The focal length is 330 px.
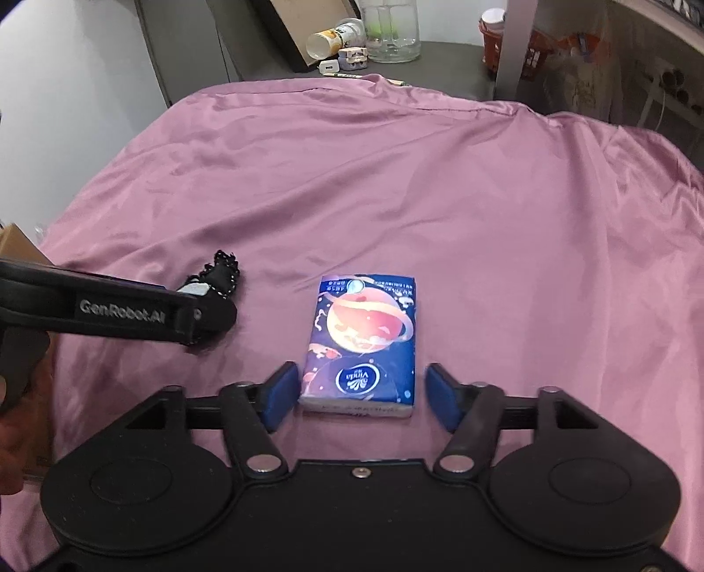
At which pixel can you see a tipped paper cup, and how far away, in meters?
[336,37], 0.538 meters

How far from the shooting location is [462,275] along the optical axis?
19.8 centimetres

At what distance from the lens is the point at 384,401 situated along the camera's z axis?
0.123m

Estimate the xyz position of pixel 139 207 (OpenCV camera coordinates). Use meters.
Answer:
(-0.231, -0.087, 0.277)

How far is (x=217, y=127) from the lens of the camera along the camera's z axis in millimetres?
334

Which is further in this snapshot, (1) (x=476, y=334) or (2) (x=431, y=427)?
(1) (x=476, y=334)

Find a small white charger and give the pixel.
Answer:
(329, 67)

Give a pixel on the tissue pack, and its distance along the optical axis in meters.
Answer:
[362,341], 0.138 meters

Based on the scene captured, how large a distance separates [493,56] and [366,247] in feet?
1.750

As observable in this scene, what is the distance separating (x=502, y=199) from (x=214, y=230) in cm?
22.3

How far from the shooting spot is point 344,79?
363mm

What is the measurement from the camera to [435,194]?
0.241 meters

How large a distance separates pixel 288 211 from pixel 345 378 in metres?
0.153

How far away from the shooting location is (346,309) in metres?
0.148

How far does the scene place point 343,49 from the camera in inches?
20.78

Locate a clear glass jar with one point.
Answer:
(391, 31)

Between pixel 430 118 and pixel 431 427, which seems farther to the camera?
pixel 430 118

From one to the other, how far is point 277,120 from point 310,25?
457 mm

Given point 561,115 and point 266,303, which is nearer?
point 266,303

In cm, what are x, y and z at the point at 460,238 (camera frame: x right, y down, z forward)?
(6.8, -3.6, 21.6)

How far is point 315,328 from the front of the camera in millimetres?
144

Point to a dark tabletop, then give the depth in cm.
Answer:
[448,61], 55.4 cm

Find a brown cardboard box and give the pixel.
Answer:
(17, 244)
